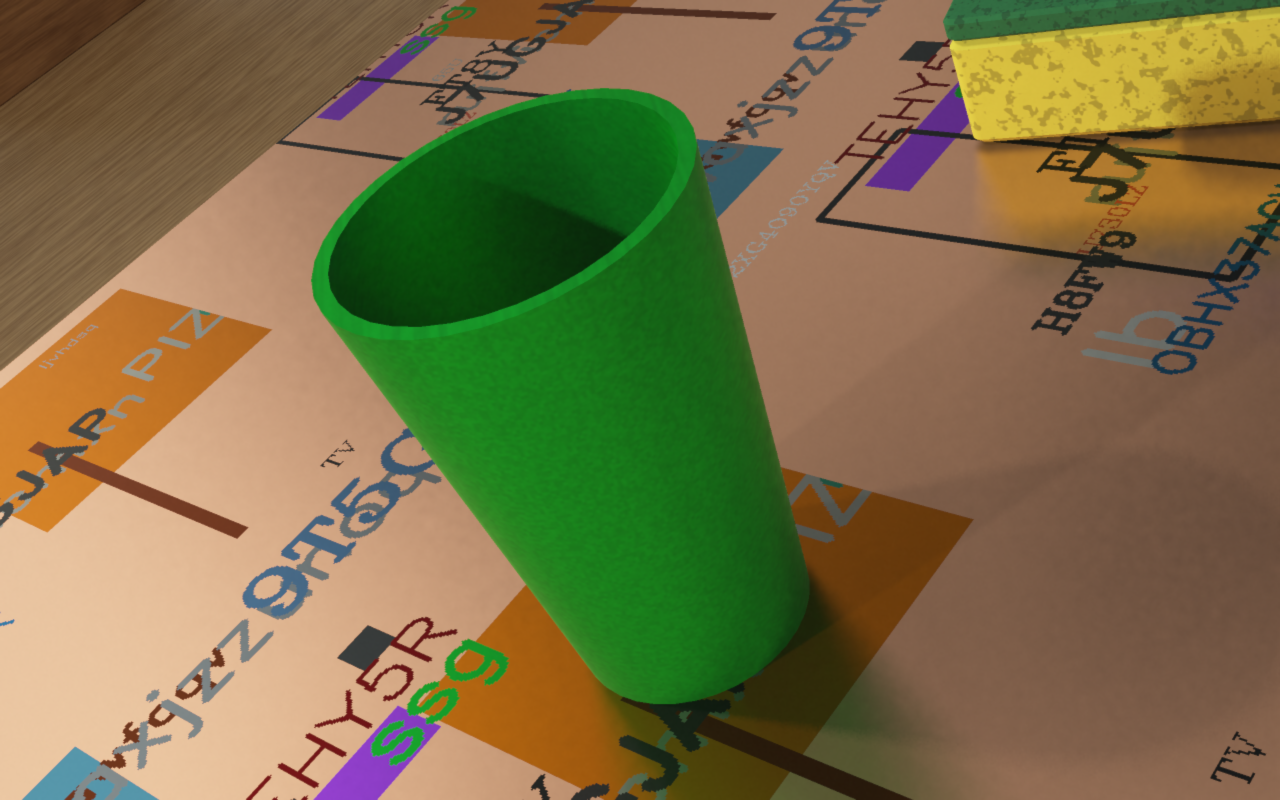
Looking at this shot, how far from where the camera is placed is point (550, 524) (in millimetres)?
274

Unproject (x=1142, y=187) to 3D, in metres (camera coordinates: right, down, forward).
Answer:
(0.114, -0.048, 0.378)

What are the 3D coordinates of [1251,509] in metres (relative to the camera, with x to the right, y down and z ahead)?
(0.108, 0.019, 0.296)

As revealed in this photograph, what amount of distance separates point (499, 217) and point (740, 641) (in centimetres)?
8.8

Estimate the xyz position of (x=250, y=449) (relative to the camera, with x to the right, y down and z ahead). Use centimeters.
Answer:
(-9.9, 1.3, 42.4)

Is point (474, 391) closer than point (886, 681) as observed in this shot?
Yes

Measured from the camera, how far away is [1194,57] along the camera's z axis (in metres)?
0.374

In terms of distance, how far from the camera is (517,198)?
0.300 metres

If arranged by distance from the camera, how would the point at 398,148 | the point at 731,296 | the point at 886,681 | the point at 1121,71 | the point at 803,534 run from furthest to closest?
the point at 398,148
the point at 1121,71
the point at 803,534
the point at 886,681
the point at 731,296

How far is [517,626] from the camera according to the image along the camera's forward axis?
0.339m

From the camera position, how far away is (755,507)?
289 mm

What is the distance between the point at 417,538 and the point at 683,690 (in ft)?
0.300

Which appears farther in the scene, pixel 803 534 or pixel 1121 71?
pixel 1121 71

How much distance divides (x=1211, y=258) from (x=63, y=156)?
289.1 cm

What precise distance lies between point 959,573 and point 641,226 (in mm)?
102

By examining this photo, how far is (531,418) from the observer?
255mm

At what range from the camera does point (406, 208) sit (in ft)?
0.957

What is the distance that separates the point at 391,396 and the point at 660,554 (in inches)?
2.06

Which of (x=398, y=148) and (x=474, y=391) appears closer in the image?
(x=474, y=391)

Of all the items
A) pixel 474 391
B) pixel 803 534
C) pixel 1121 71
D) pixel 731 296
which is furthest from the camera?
pixel 1121 71

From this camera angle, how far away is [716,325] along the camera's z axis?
267 millimetres

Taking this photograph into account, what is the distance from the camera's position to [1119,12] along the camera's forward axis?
373mm
